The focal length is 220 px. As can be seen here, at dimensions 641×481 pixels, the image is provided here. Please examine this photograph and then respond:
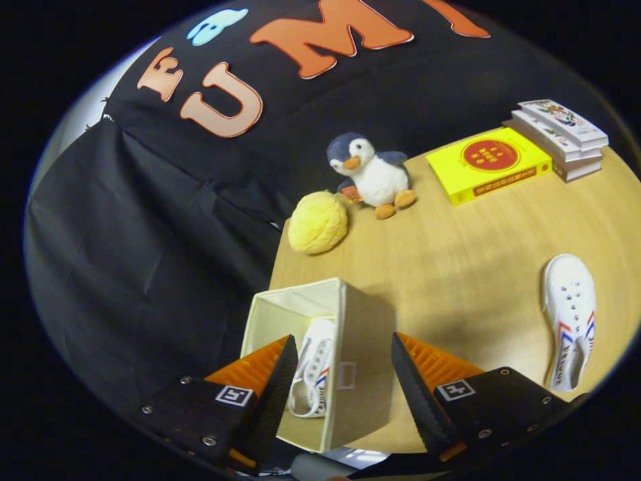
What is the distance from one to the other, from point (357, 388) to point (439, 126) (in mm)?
706

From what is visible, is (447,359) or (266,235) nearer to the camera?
(447,359)

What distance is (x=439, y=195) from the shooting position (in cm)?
40.6

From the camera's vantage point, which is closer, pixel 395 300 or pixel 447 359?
pixel 447 359

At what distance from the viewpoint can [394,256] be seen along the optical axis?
1.330ft

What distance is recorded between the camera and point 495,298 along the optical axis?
0.762 feet

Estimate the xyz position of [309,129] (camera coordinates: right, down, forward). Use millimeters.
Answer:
(-42, -401, 609)

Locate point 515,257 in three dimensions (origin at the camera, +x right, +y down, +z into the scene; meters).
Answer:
(0.299, 0.026, 0.238)

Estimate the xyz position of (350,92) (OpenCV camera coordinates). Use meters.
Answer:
(0.068, -0.466, 0.465)

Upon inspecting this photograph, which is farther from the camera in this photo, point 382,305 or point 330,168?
point 330,168

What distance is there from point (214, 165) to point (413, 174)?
781 mm

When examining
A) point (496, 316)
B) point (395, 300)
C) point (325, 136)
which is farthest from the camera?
point (325, 136)

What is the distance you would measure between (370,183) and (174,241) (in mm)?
795

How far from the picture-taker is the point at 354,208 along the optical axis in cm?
55.8

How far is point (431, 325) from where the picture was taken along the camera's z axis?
0.923 feet

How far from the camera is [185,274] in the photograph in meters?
0.76

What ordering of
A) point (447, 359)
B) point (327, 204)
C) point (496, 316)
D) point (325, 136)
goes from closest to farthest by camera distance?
point (447, 359), point (496, 316), point (327, 204), point (325, 136)

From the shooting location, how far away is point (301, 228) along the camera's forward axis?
0.49 m

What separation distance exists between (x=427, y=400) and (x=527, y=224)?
367 millimetres

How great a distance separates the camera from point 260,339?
31.2 cm

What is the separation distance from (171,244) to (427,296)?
90.6cm

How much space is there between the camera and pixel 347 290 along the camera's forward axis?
9.13 inches

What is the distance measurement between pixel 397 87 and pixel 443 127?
0.618ft
